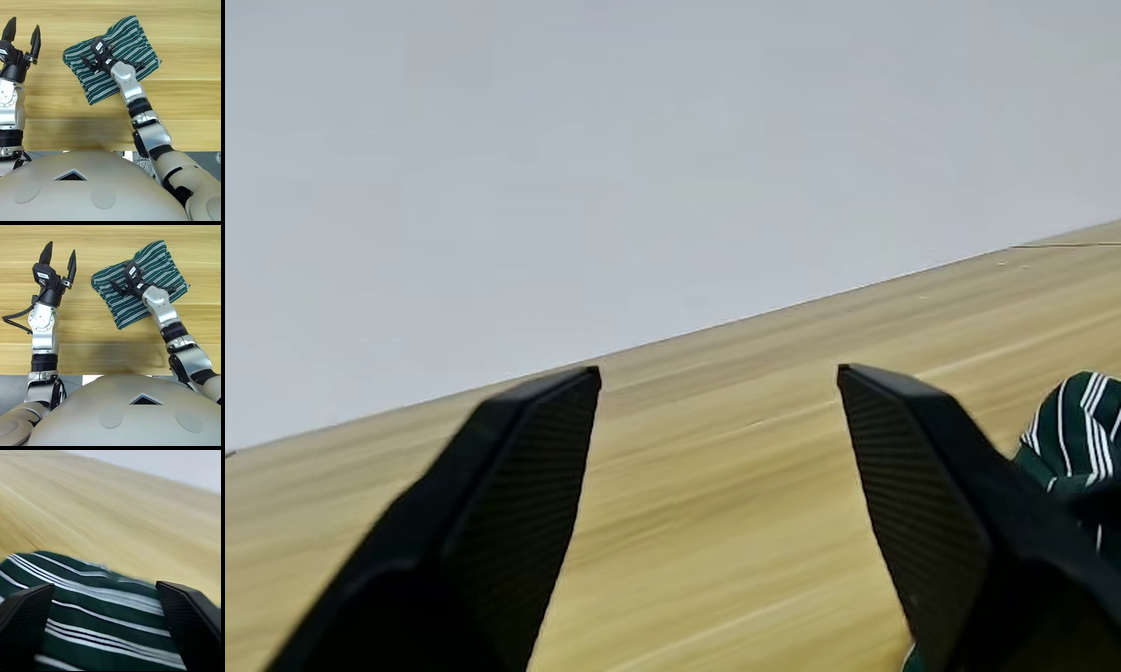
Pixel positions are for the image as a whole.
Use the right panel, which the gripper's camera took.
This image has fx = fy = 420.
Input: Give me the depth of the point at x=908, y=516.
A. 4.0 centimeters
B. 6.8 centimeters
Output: B. 6.8 centimeters
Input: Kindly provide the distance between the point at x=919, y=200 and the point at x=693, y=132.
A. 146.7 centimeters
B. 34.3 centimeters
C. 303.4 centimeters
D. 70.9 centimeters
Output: B. 34.3 centimeters
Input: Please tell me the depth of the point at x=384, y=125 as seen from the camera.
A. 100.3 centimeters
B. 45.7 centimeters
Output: B. 45.7 centimeters
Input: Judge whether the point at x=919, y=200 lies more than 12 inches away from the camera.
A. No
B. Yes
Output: B. Yes
